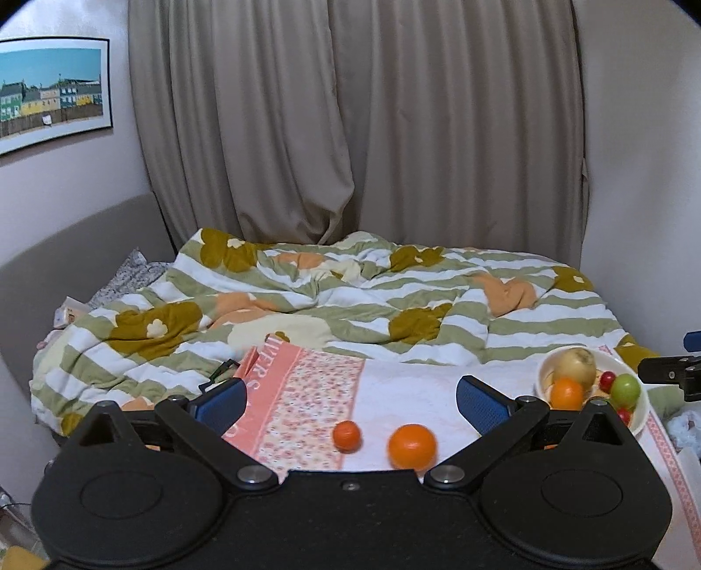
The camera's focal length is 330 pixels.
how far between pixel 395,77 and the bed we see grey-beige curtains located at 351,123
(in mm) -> 293 millimeters.
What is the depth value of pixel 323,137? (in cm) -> 123.3 centimeters.
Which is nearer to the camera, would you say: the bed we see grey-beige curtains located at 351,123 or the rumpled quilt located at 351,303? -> The rumpled quilt.
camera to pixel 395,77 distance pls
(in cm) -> 115.0 centimeters.
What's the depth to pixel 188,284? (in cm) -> 108.5 centimeters.
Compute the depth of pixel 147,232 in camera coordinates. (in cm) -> 137.9 centimeters.
